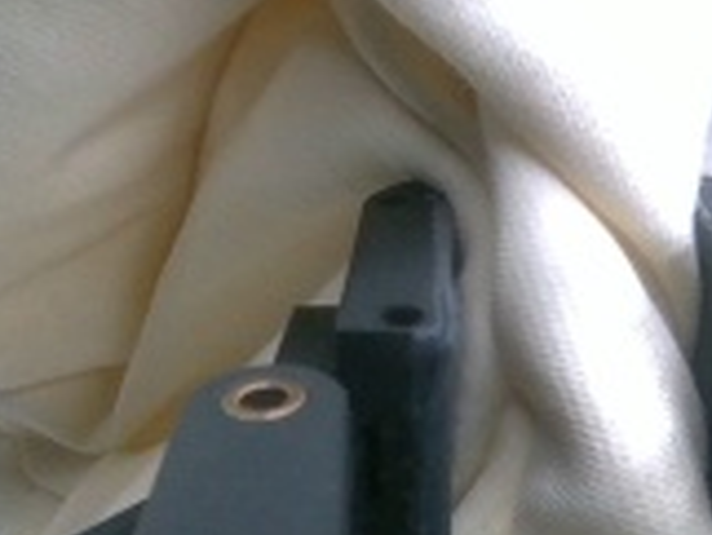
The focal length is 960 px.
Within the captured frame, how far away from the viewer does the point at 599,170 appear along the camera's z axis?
0.303 feet

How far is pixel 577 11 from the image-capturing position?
94mm

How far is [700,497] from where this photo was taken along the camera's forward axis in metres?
0.086

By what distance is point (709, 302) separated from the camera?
0.295 ft

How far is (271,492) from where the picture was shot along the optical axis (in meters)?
0.068
